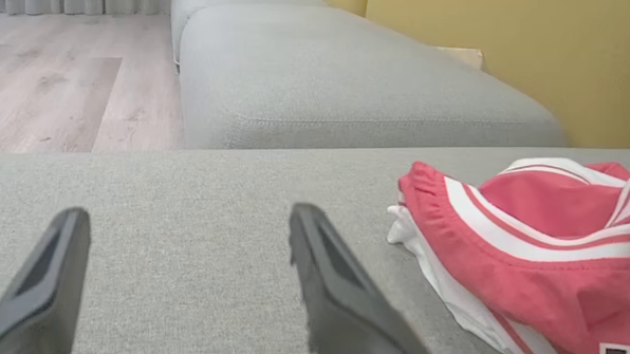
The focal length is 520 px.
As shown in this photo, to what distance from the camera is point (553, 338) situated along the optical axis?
0.839 ft

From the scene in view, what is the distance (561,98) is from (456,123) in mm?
241

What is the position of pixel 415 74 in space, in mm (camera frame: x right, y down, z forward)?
(164, -174, 935)

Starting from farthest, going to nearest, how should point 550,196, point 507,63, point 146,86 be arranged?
point 146,86
point 507,63
point 550,196

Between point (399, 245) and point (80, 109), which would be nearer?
point (399, 245)

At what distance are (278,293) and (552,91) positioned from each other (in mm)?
813

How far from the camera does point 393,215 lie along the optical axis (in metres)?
0.42

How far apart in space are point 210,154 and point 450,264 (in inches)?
11.31

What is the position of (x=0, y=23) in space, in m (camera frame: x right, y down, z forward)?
(-1.974, -0.992, 2.925)

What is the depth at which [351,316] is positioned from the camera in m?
0.08

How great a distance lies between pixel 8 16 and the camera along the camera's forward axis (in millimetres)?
3224

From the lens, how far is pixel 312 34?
1163 millimetres

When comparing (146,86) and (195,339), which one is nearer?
(195,339)

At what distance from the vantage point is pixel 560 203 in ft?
1.02

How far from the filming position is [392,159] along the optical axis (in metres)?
0.55

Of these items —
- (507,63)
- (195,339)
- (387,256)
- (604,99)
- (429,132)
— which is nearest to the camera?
(195,339)

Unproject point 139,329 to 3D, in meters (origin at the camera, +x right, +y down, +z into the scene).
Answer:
(-0.097, 0.086, 0.276)

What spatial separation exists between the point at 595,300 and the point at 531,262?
0.100 feet

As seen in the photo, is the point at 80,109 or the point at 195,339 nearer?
the point at 195,339

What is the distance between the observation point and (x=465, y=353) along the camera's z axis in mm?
303

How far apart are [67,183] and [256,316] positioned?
0.23 metres

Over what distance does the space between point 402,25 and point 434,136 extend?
81.8 cm

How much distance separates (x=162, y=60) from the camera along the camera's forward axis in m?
2.36
